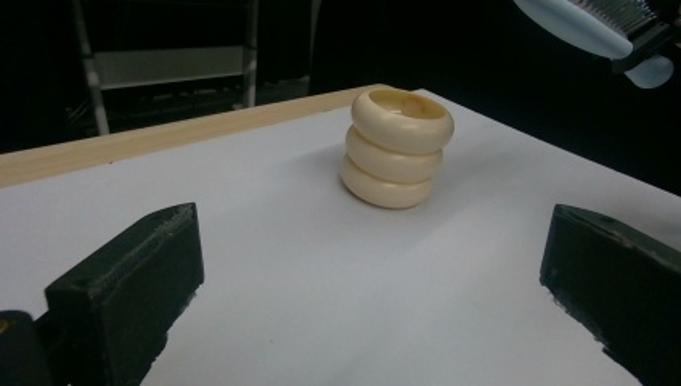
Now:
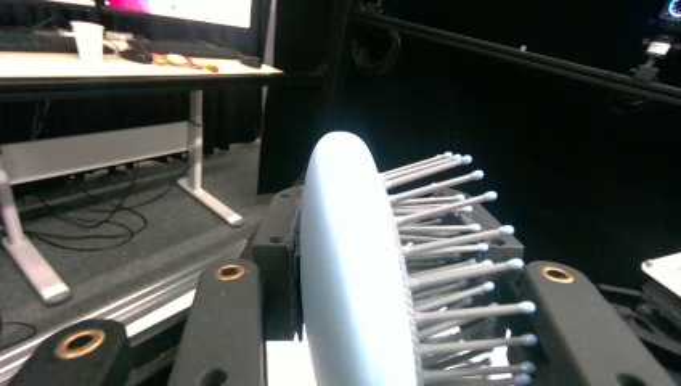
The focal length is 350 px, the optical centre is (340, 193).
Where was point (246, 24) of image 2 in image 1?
out of view
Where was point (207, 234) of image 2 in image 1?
hidden
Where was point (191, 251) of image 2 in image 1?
hidden
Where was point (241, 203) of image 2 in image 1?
hidden
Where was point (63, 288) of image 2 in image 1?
hidden
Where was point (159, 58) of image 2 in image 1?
out of view
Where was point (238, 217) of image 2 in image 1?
hidden
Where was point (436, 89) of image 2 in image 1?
out of view
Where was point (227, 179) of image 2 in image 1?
hidden
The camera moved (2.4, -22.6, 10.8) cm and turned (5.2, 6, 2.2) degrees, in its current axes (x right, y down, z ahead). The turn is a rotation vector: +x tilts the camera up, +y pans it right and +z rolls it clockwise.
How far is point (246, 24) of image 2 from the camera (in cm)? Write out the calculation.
In image 1: out of view, so can't triangulate
Depth by eye ≈ 152.4 cm
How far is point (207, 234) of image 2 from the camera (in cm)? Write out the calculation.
In image 1: hidden, so can't triangulate
Depth by eye ≈ 157.8 cm
